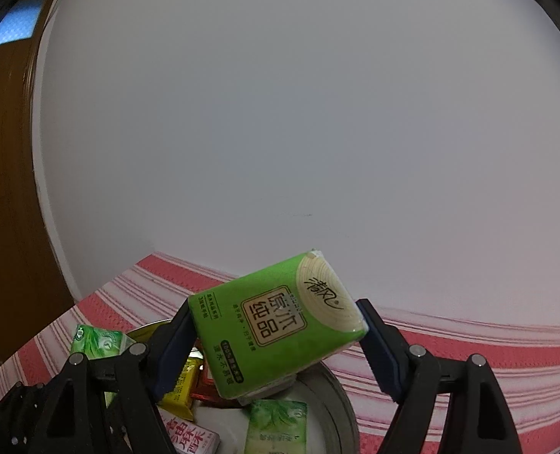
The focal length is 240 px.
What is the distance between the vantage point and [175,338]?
83 millimetres

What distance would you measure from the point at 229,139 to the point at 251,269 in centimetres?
26.6

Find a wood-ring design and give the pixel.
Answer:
(325, 294)

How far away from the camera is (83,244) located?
3.007 feet

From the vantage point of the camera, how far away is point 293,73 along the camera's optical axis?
32.9cm

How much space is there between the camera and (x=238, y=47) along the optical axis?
34.1 centimetres

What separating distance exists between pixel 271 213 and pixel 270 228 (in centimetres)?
3.0

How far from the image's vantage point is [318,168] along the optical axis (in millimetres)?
371

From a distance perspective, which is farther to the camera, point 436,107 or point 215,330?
point 436,107

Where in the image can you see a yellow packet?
(184, 388)

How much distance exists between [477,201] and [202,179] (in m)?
0.505

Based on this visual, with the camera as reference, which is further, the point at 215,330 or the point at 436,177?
the point at 436,177

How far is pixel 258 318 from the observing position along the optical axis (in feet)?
0.314

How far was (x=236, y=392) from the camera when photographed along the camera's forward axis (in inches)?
3.08

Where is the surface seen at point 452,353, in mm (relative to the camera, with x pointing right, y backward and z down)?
(303, -292, 216)

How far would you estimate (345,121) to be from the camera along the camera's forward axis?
1.077ft

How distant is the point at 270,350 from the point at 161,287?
50.2 centimetres

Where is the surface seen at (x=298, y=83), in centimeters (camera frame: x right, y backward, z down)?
(2.9, -33.3, -23.0)

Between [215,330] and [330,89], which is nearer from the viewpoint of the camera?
[215,330]
